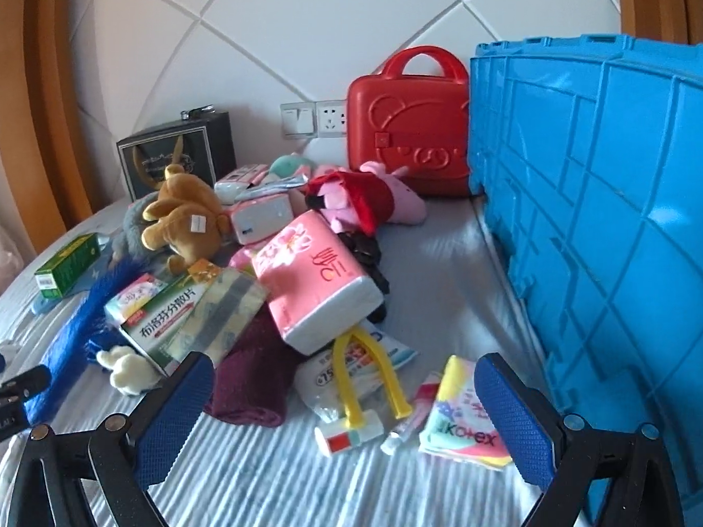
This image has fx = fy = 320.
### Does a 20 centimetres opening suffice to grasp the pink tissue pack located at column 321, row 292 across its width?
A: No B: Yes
B

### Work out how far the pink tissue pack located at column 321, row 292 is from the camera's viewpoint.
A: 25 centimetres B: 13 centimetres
A

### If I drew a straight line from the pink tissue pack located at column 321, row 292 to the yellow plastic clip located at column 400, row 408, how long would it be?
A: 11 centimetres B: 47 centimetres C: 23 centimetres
A

